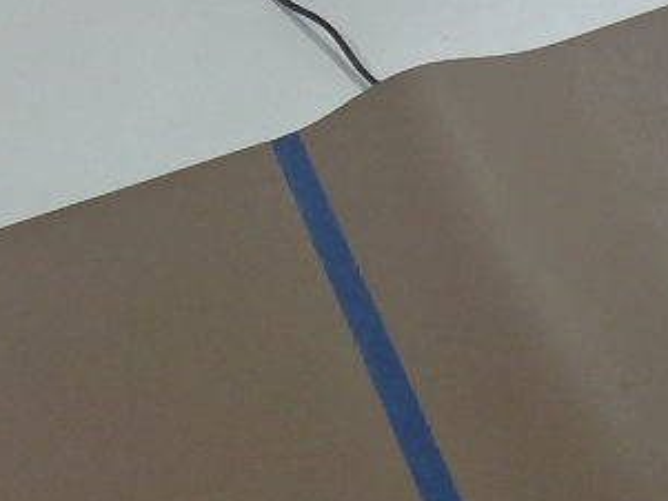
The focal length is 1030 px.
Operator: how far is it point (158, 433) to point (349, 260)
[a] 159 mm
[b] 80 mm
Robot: b
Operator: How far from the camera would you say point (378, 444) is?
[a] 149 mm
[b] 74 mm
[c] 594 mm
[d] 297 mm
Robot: d
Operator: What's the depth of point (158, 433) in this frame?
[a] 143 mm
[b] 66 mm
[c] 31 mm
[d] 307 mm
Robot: d
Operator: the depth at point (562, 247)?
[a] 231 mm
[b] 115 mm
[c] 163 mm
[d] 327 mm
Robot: d
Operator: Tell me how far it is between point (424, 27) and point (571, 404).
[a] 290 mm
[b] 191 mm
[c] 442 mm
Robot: a
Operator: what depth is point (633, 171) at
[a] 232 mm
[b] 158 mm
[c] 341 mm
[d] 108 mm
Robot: c
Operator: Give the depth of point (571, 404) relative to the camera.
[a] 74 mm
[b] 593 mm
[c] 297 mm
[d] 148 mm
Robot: c
